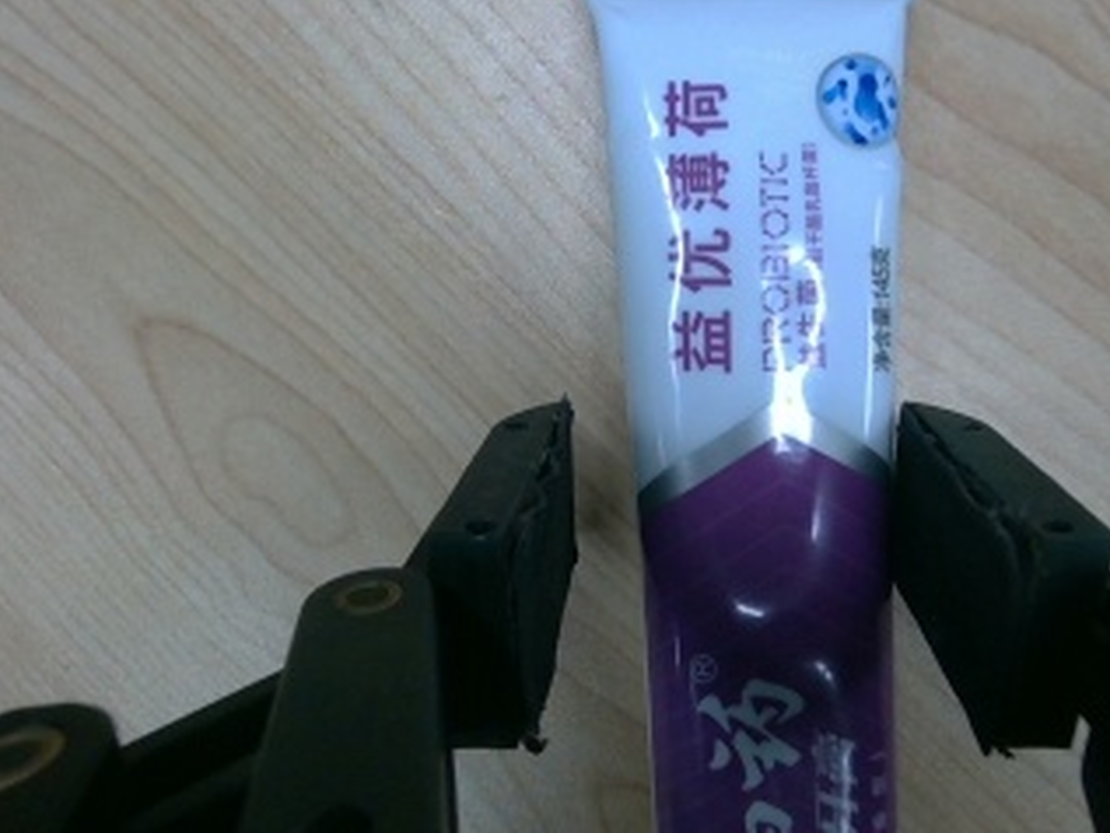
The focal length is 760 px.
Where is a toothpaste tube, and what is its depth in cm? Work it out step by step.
Pixel: (751, 78)
Edges: (632, 412), (891, 412)
Span in the image = 891 − 632 = 259 px
Real span ≈ 3.3 cm
Depth = focal length × real span ÷ span in the image = 760 × 3.3 ÷ 259 = 9.7 cm
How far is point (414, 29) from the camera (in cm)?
11.3
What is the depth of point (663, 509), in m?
0.097
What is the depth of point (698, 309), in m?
0.098
